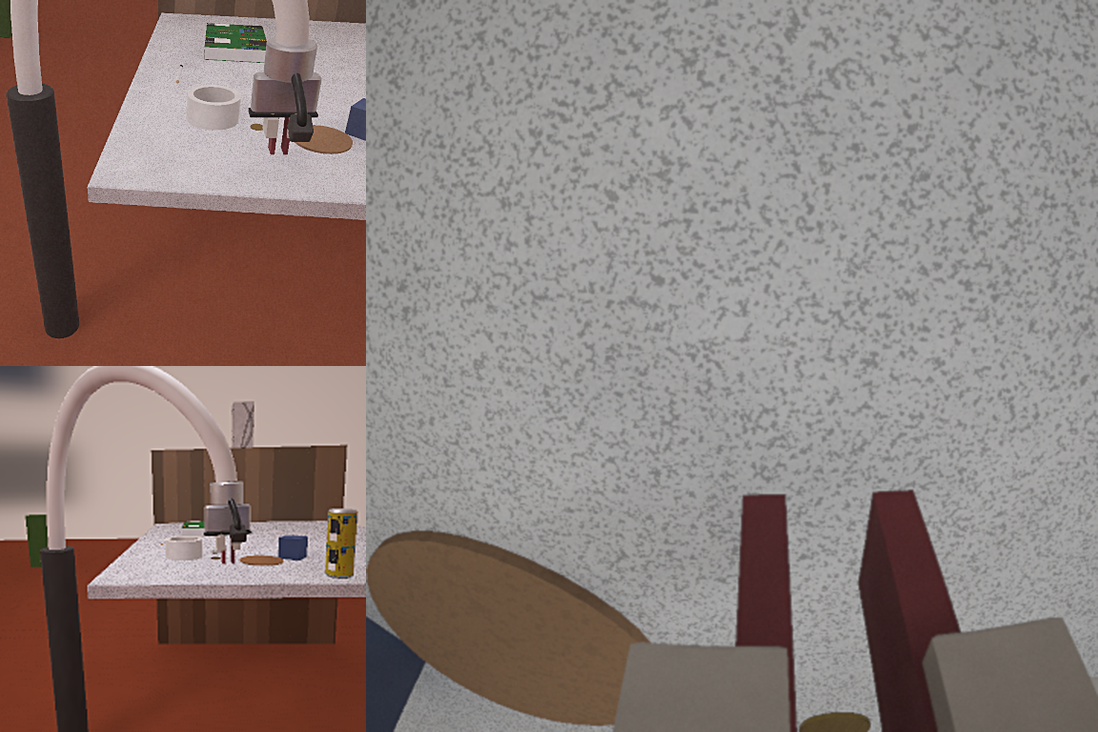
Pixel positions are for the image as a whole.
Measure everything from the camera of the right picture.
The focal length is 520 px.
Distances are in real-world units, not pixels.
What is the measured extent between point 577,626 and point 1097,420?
135 millimetres

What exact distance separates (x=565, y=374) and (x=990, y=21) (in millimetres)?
92

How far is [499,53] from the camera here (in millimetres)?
66

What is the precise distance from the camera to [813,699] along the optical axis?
0.142 m

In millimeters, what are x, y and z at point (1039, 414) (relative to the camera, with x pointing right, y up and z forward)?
(59, -9, 88)

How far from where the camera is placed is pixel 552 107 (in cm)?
7.0

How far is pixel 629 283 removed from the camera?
0.271ft

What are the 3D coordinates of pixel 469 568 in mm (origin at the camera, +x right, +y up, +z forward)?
(-69, -52, 117)

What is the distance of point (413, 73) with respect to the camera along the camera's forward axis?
6.7 centimetres

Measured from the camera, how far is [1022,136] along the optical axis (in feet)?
0.216

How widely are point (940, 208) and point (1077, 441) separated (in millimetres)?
59

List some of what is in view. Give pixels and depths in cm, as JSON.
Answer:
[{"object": "coaster", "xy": [503, 626], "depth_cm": 12.9}, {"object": "coin", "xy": [836, 723], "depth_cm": 14.7}]

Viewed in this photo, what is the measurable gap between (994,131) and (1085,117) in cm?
1.7

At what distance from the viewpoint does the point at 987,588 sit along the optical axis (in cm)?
11.2

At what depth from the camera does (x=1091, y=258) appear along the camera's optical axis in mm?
73
